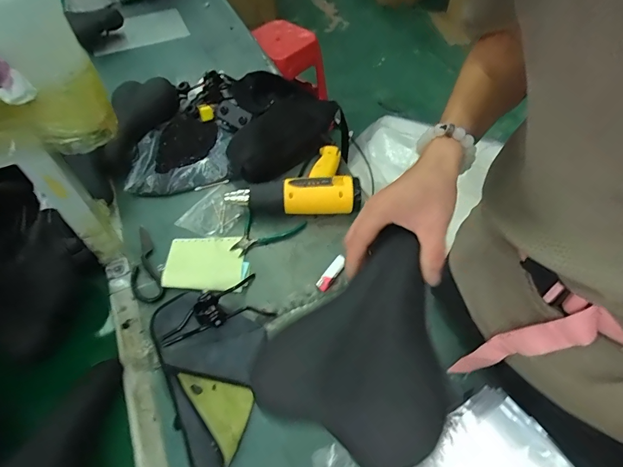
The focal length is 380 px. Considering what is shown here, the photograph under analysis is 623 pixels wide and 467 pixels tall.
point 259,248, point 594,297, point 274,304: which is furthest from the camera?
point 259,248

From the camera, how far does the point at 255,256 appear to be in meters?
0.73

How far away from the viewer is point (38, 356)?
61.1 centimetres

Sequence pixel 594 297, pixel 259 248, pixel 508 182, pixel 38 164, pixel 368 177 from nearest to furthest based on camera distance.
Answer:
pixel 594 297 → pixel 508 182 → pixel 38 164 → pixel 259 248 → pixel 368 177

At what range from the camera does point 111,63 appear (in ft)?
3.89

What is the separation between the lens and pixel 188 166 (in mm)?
830

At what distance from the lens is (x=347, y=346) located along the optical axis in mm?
310

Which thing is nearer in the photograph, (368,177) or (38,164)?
(38,164)

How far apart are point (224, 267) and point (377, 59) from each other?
7.886 feet

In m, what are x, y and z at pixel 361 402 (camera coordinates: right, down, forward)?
(0.038, 0.129, 0.292)

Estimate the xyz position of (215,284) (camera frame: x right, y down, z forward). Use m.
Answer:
(-0.171, 0.090, 0.676)

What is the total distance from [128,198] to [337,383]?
0.66 meters

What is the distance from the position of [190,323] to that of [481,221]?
465 millimetres

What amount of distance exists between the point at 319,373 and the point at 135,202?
638mm

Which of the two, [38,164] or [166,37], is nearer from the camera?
[38,164]

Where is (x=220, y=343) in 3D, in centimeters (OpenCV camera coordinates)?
(-14.3, 17.2, 59.8)

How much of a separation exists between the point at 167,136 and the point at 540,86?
2.585 ft

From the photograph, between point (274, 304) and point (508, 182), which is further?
point (274, 304)

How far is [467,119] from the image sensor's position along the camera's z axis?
38.3 cm

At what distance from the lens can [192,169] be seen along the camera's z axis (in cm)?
83.0

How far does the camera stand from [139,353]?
61.1cm

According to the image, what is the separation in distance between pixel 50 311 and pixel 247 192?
38.7 centimetres

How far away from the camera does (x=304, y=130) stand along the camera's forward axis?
862 mm
